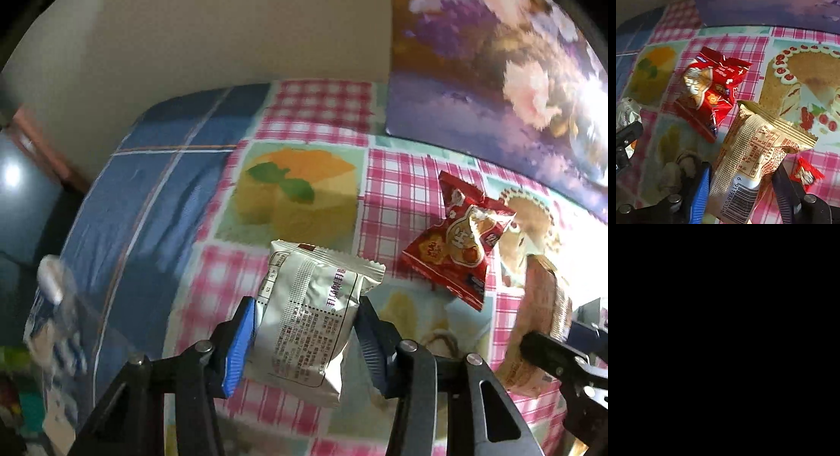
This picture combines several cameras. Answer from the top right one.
(1) I want to know how far the tan packet @ (x=753, y=161) is from the camera.
Solution: I'd estimate 99 millimetres.
(2) quick q: pixel (x=715, y=175) farther from cam than pixel (x=666, y=88)? Answer yes or no.
Solution: no
(3) What distance is pixel (x=632, y=179) from the camera at?
Solution: Estimated at 201 millimetres.
(4) What's the distance from my viewpoint to pixel (x=781, y=55)?
Solution: Looks like 177 millimetres.
(5) Pixel (x=804, y=46) and pixel (x=784, y=122): which of them is farther from the lens?
Solution: I think pixel (x=804, y=46).
(6) Less than 100 millimetres from the camera: is that where pixel (x=739, y=80) is? Answer yes or no.
Solution: no
(7) distance from pixel (x=804, y=46) to pixel (x=632, y=179)?
Solution: Straight line: 284 millimetres.
